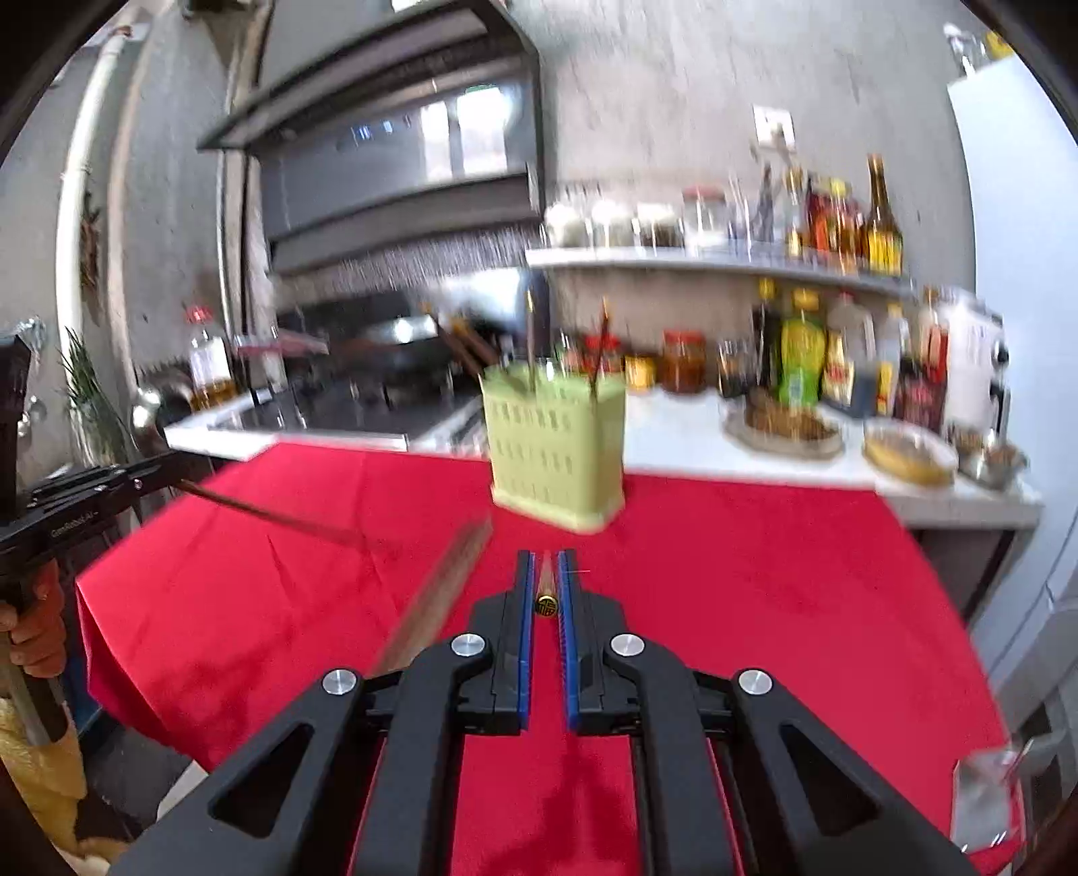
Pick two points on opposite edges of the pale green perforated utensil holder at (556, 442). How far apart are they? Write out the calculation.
True span ≈ 13.9 cm
Opposite edges: (489, 449), (622, 451)
Apparent span = √((622 − 489)² + (451 − 449)²) = 133 px
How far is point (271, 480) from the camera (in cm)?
53.1
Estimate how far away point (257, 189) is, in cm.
93.1
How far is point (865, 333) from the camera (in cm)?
60.8
